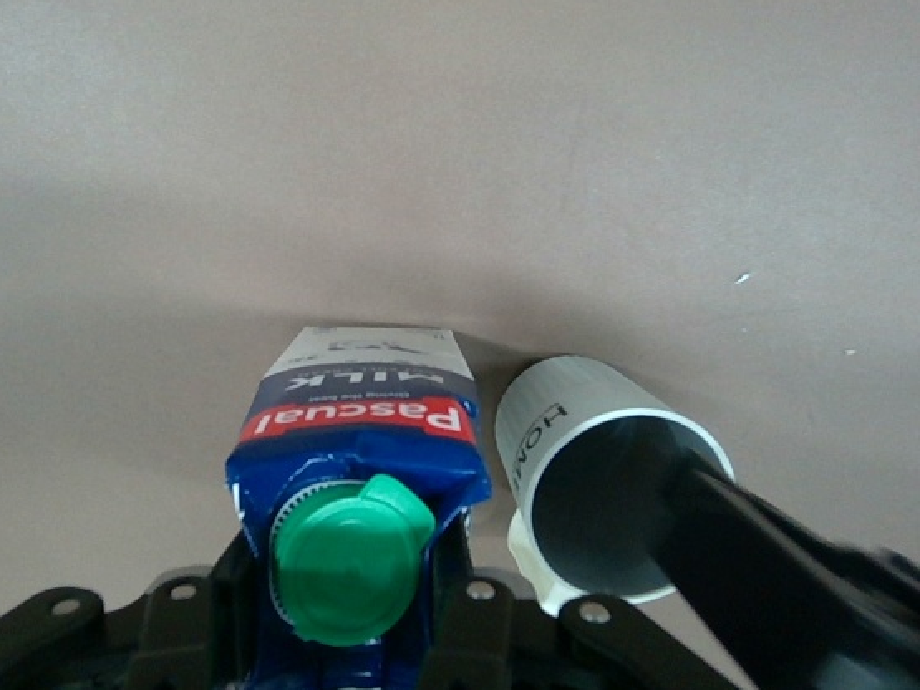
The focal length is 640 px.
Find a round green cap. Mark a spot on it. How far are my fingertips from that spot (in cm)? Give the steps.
Where the fingertips would meet: at (354, 565), depth ≈ 16.4 cm
Round green cap: at (347, 546), depth ≈ 12.7 cm
Forward = object depth - fingertip depth = 12.7 - 16.4 = -3.7 cm
Right of the fingertips ≈ 0.1 cm
Down from the fingertips ≈ -1.8 cm
Total distance = √(forward² + right² + down²) = √((-3.7)² + 0.1² + (-1.8)²) = 4.1 cm
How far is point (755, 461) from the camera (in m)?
0.334
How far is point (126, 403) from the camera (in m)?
0.329
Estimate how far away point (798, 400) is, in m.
0.328
